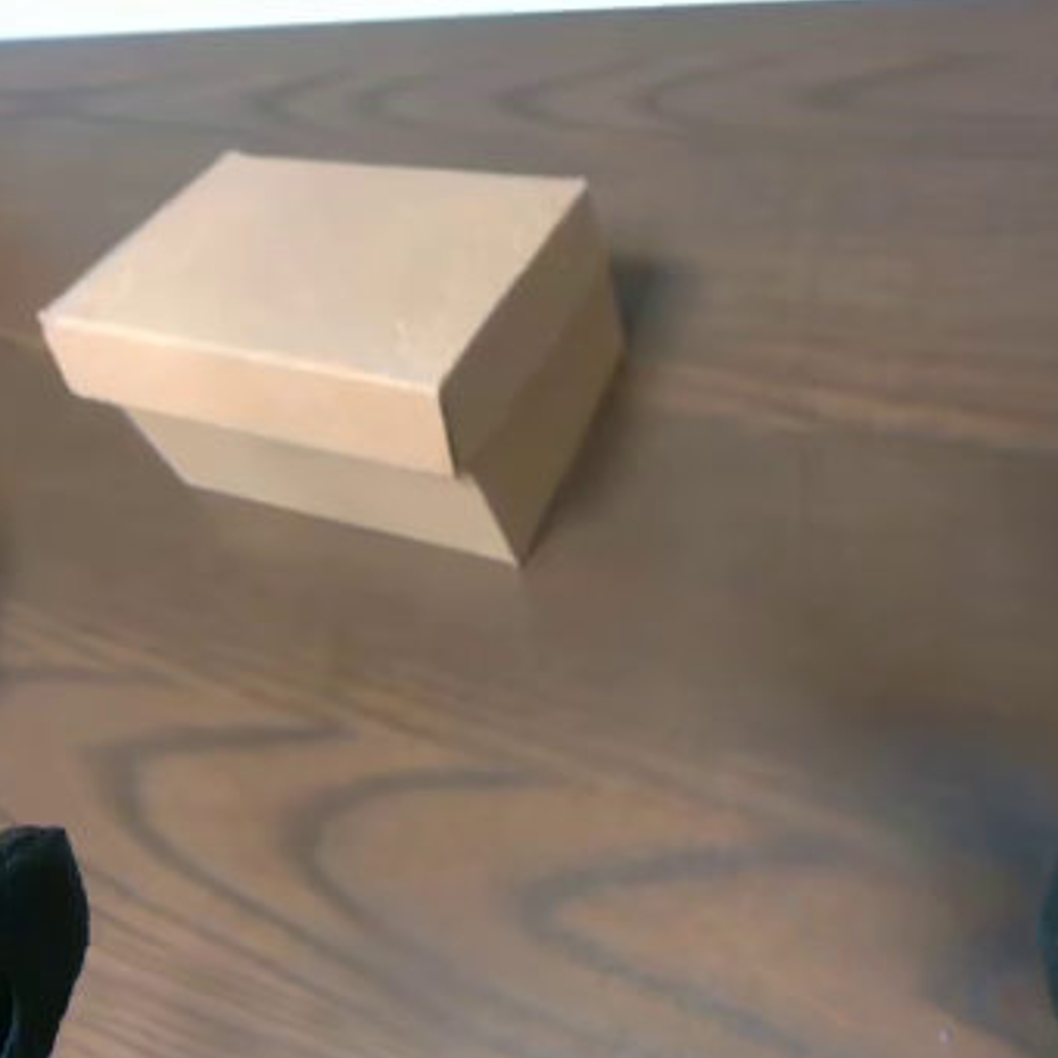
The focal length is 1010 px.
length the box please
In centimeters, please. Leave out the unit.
22.4
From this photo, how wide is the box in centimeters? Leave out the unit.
15.8
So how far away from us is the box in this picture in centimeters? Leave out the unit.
37.7
